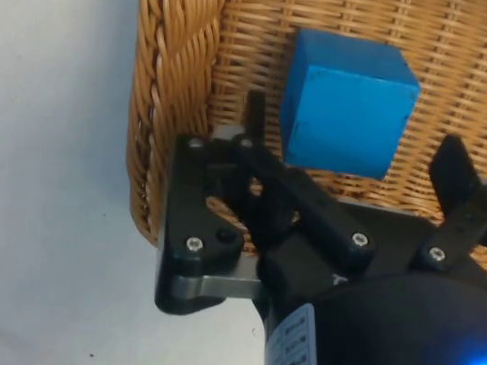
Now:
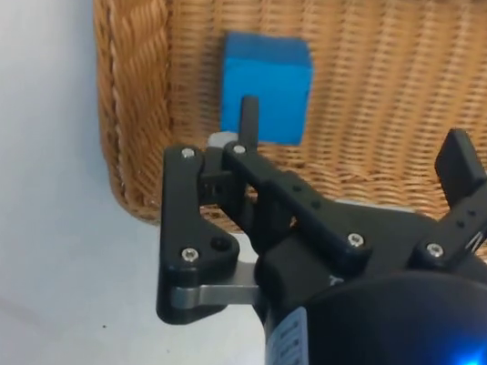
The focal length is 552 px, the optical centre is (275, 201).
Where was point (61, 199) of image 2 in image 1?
[59, 209]
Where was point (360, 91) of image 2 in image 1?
[449, 113]
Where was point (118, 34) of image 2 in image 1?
[170, 19]
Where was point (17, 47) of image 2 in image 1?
[24, 21]
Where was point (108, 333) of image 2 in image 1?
[98, 362]
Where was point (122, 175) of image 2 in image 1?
[148, 196]
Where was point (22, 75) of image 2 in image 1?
[26, 56]
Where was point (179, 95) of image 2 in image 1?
[224, 98]
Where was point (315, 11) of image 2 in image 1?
[412, 13]
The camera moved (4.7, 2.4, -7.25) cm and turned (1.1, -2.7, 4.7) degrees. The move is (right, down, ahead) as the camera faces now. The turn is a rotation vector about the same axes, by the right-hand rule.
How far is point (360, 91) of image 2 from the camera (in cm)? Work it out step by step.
Match in image 1: (449, 113)
Lens distortion: small
With the camera's turn undone = (449, 113) rotated by (-1.1, 2.7, -4.7) degrees = (470, 107)
Shift in x = 470 - 360 = 110 px
Pixels from centre = 470 - 275 = 195 px
Depth = (focal length * move right - pixels from centre * move ahead) / shift = (552 * 4.7 - 195 * (-7.25)) / 110 = (2594.4 - (-1413.75)) / 110 = 4008.15 / 110 = 36.4 cm
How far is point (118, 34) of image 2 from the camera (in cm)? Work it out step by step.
Match in image 1: (170, 19)
Lens distortion: small
With the camera's turn undone = (170, 19) rotated by (-1.1, 2.7, -4.7) degrees = (183, 40)
Shift in x = 183 - 118 = 65 px
Pixels from centre = 183 - 275 = -92 px
Depth = (focal length * move right - pixels from centre * move ahead) / shift = (552 * 4.7 - (-92) * (-7.25)) / 65 = (2594.4 - 667) / 65 = 1927.4 / 65 = 29.7 cm
